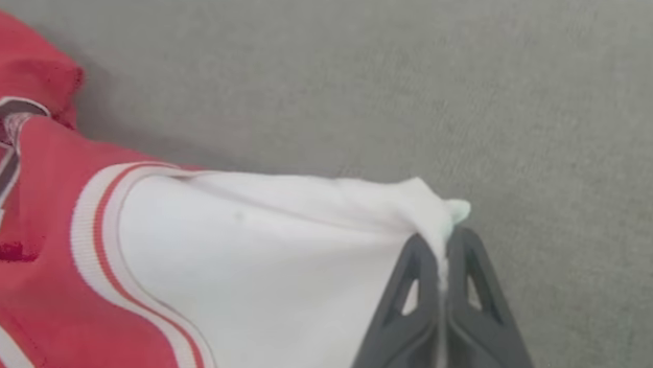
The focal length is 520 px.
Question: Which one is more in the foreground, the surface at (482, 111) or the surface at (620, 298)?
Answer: The surface at (620, 298) is closest.

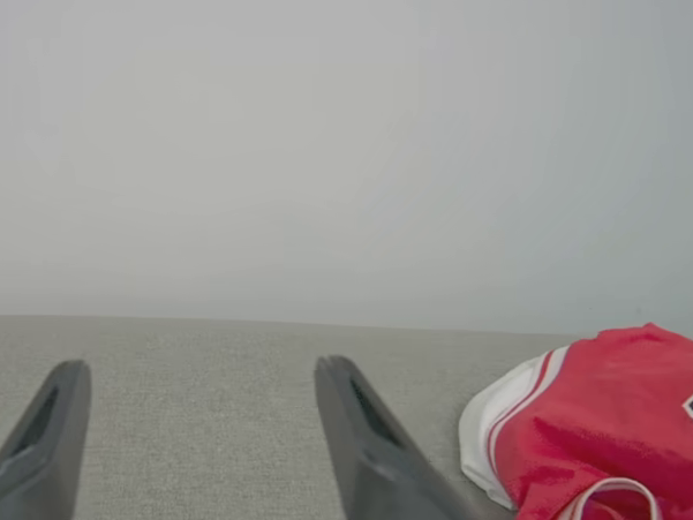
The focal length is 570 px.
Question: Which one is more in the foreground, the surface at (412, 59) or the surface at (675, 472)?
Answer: The surface at (675, 472) is closest.

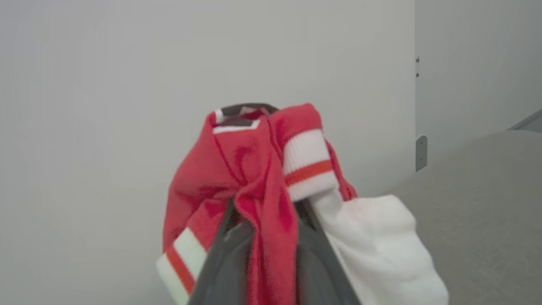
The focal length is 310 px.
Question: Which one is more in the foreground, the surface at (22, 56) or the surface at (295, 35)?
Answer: The surface at (22, 56) is closest.

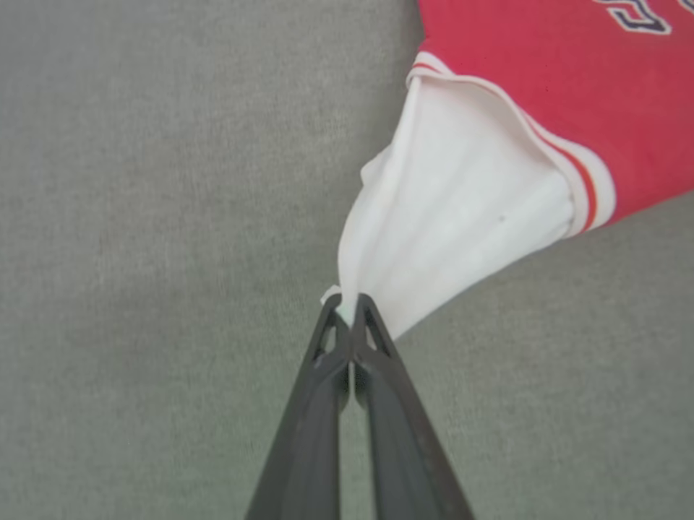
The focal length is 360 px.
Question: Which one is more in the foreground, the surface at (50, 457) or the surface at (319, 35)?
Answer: The surface at (50, 457) is closest.

